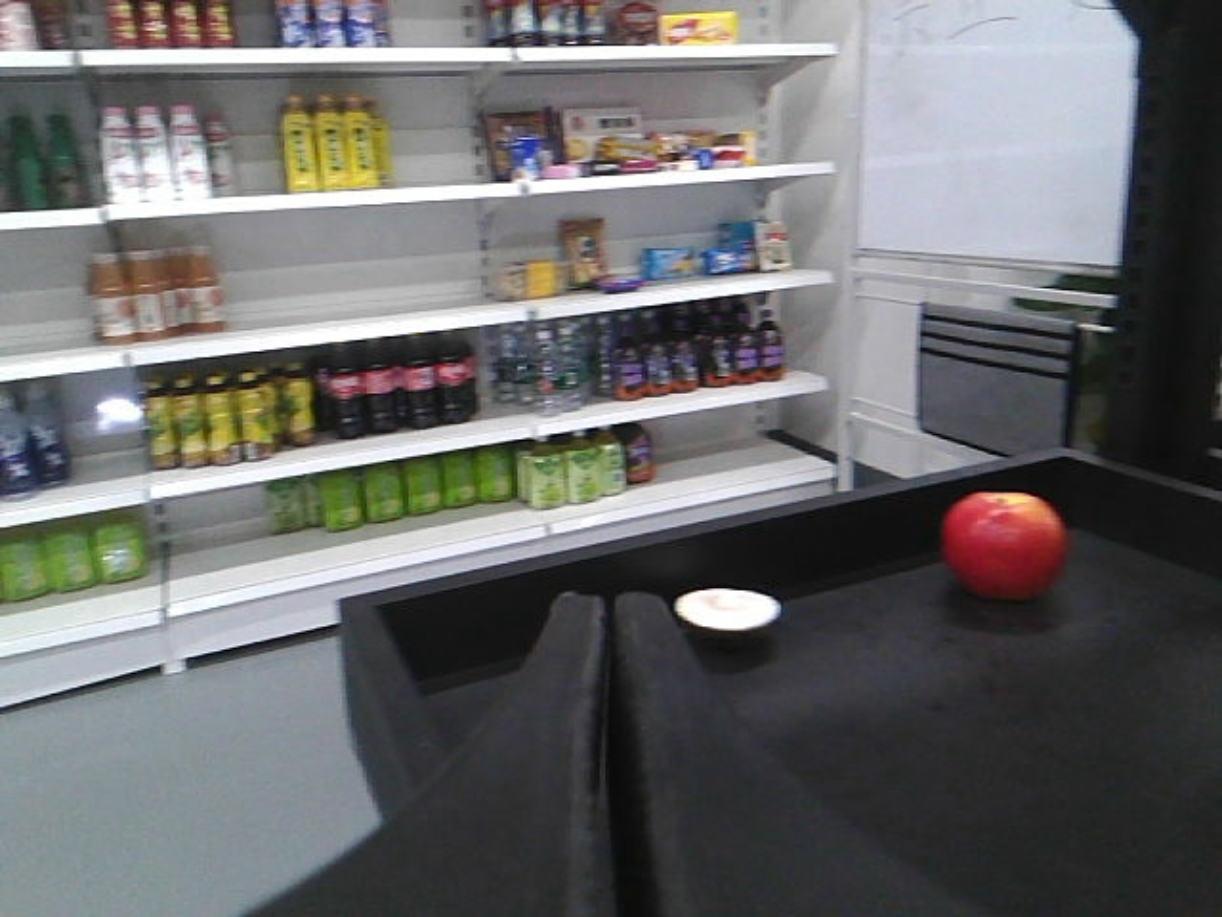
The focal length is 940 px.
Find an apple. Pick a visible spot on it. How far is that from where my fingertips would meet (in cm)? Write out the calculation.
Where the fingertips would meet: pixel (605, 665), depth: about 12.0 cm
Apple: pixel (1003, 539), depth: about 75.5 cm
Ahead = object depth - fingertip depth = 75.5 - 12.0 = 63.5 cm
Right of the fingertips: about 31.7 cm
Down from the fingertips: about 5.7 cm
Total distance = sqrt(ahead^2 + right^2 + down^2) = sqrt(63.5^2 + 31.7^2 + 5.7^2) = 71.2 cm
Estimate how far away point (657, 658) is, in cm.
9.8
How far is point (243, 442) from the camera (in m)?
2.230
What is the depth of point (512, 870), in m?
0.062
